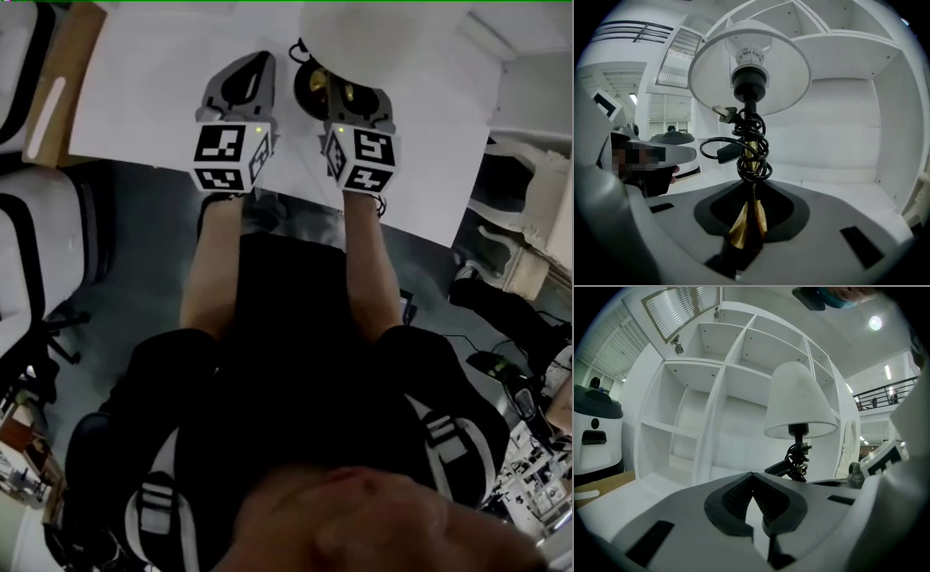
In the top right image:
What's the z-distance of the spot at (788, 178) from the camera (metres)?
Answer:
0.40 metres
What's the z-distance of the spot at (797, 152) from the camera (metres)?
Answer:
0.38 metres
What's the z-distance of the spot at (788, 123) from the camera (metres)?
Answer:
0.39 metres
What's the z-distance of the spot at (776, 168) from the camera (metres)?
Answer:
0.44 metres
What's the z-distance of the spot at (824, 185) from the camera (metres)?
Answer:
0.29 metres
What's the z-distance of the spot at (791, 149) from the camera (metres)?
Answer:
0.39 metres
